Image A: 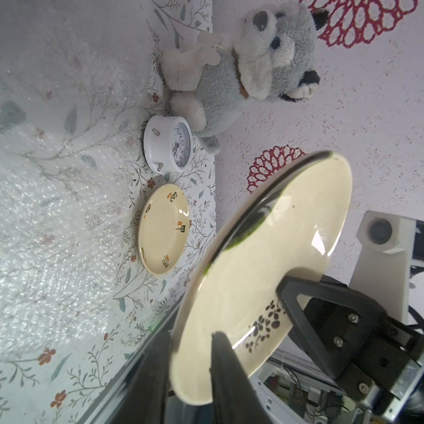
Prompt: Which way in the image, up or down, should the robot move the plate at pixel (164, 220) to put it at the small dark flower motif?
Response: Down.

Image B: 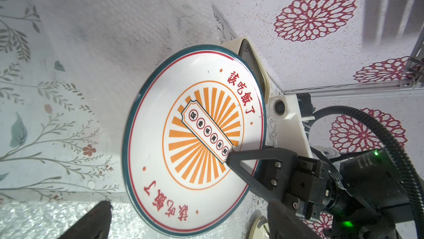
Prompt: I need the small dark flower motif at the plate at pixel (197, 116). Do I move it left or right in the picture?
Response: Right.

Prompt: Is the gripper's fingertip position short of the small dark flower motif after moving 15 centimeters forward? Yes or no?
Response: No.

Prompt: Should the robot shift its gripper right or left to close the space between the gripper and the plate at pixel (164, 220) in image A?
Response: Left.

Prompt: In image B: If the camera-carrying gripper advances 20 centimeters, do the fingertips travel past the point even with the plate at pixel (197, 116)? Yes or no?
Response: Yes.

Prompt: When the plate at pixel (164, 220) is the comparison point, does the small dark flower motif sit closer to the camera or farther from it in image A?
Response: Closer.

